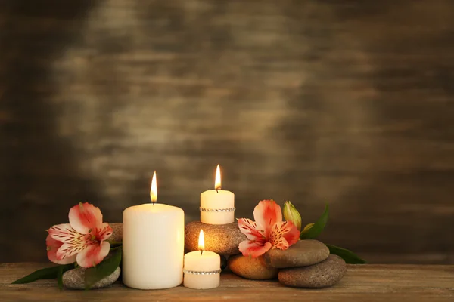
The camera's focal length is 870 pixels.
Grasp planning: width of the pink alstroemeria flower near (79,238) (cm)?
7.1 cm.

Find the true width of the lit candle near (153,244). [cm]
6.5 cm.

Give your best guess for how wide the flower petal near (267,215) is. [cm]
3.2 cm.

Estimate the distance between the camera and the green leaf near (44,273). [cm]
96.1 cm.

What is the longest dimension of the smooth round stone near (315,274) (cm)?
7.3 cm.

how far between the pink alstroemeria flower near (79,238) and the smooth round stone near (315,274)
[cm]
25.8 cm.

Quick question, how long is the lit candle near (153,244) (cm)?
12.5 cm.

